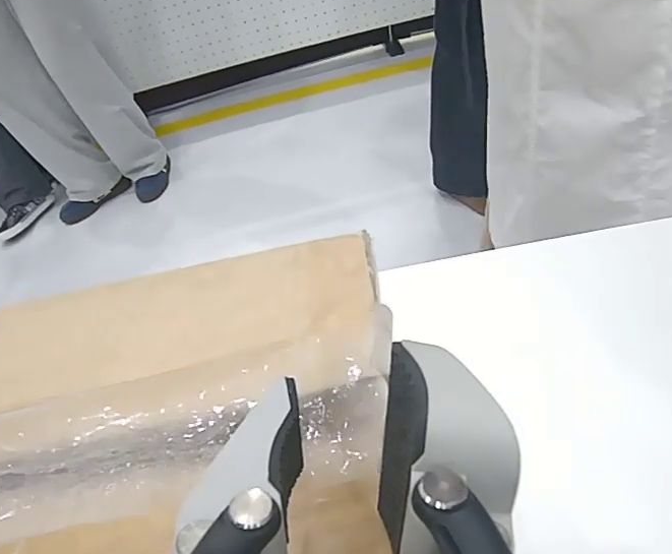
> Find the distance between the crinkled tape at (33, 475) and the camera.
17.1 cm
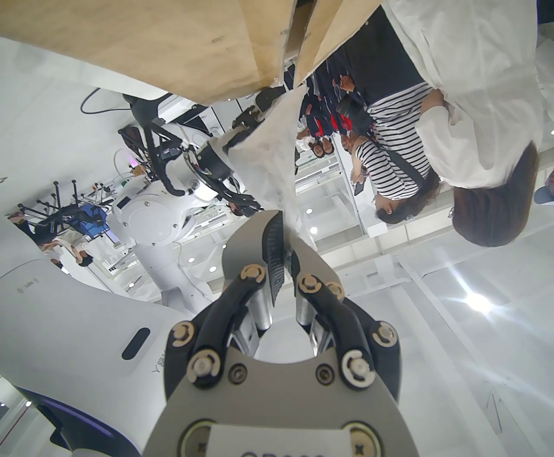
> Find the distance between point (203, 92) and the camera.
22.4 cm
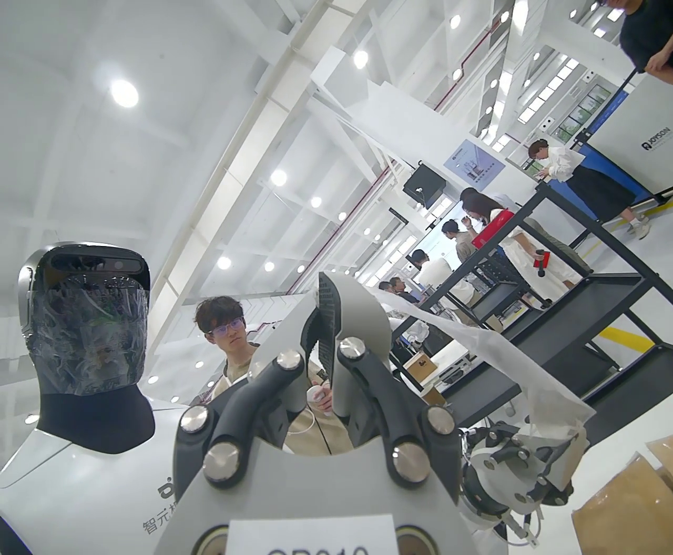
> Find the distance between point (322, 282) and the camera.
11.6 cm
